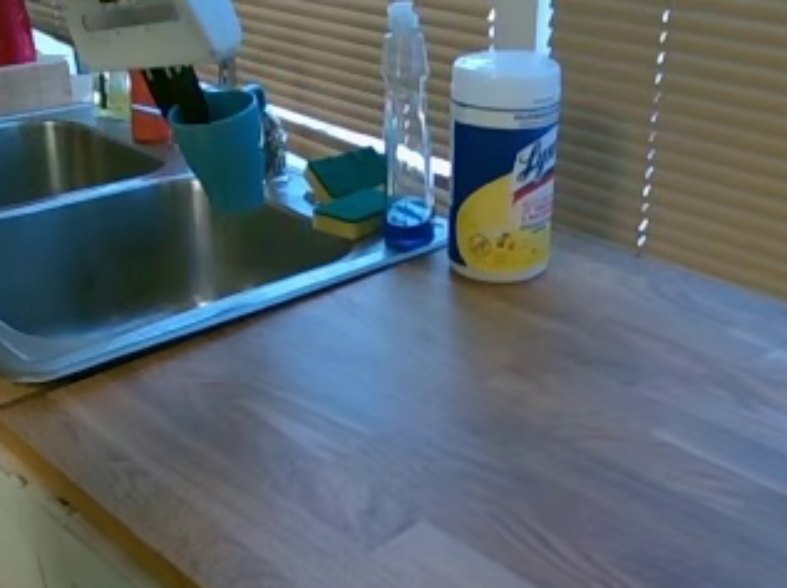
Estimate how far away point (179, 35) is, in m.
0.84
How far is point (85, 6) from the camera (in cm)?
88.8
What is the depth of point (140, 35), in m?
0.87
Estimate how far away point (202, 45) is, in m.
0.83
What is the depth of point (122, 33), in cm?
88.2
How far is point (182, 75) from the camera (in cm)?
89.2
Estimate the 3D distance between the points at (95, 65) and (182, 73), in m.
0.11
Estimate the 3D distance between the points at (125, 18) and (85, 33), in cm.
6.6
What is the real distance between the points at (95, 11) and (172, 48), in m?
0.10
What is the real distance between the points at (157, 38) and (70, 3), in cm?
11.0
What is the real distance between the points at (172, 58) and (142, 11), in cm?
4.5
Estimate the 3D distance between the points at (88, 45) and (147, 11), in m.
0.11
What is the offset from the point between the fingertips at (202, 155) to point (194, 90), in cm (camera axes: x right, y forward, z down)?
0.3, -4.4, -4.9
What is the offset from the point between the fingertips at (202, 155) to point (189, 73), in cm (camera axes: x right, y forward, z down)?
0.1, -5.6, -6.1
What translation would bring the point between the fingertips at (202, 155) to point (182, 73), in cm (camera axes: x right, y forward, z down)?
-0.3, -6.5, -5.8
